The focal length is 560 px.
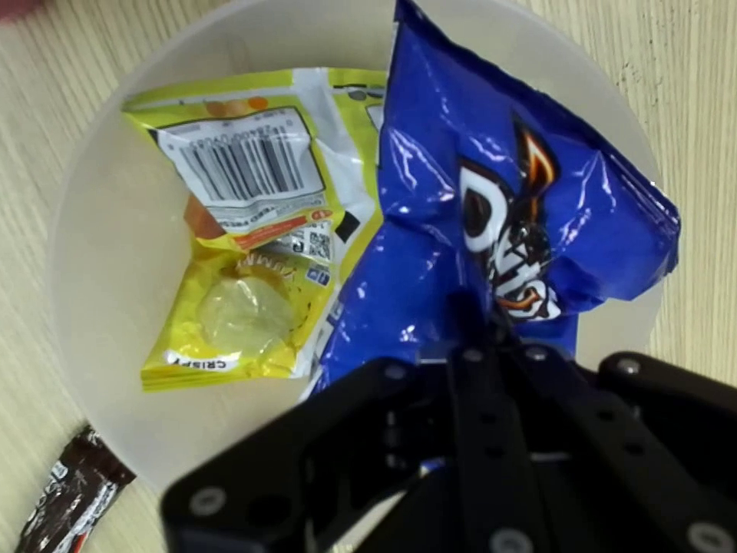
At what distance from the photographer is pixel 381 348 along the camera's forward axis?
158 millimetres

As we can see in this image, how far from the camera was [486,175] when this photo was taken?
5.39 inches

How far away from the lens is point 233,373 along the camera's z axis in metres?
0.216

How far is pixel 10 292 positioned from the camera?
24.7cm

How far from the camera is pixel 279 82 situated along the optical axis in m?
0.164

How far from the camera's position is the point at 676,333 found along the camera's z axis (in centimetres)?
30.9

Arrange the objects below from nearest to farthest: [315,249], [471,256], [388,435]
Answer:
[388,435], [471,256], [315,249]

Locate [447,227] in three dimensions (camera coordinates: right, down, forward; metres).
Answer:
(0.021, -0.013, 0.148)

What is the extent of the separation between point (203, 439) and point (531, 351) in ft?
0.449

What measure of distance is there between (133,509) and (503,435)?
0.277m

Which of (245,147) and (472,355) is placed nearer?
(472,355)

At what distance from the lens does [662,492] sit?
0.077 metres

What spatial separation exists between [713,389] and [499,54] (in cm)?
12.3

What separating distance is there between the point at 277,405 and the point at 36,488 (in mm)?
150

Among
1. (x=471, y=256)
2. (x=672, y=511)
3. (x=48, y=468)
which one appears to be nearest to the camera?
(x=672, y=511)

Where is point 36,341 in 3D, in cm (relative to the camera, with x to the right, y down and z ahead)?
(-15.1, 3.0, 25.7)

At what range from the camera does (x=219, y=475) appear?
0.299 ft

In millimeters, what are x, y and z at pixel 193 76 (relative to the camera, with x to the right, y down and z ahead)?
(-51, -58, 164)

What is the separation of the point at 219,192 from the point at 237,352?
6.6 cm

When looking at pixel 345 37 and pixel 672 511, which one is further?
pixel 345 37

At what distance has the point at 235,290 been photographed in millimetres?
209

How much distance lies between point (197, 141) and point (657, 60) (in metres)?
0.202

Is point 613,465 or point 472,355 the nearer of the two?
point 613,465
